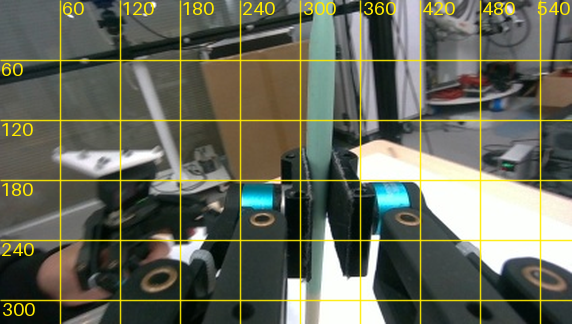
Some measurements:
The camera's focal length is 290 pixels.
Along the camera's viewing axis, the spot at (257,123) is 1.90 metres out.
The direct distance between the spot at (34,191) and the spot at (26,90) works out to 0.80 metres.
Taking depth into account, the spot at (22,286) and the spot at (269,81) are 1.67 metres apart.
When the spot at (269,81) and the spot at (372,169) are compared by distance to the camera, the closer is the spot at (372,169).
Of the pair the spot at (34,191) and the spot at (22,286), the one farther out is the spot at (34,191).
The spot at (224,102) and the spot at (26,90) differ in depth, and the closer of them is the spot at (224,102).
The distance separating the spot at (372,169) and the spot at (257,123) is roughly 1.36 metres.
